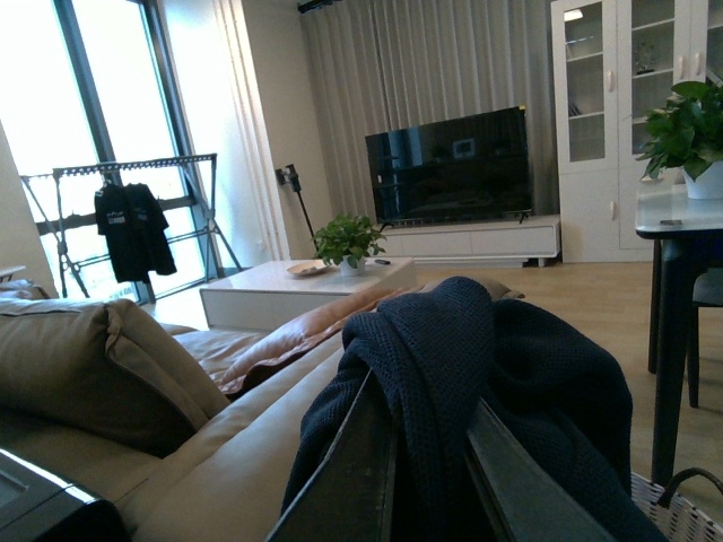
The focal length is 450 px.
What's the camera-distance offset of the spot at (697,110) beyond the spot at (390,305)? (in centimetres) approximately 125.0 cm
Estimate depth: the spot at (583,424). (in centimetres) approximately 10.8 cm
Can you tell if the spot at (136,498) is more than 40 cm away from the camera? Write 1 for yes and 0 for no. 1
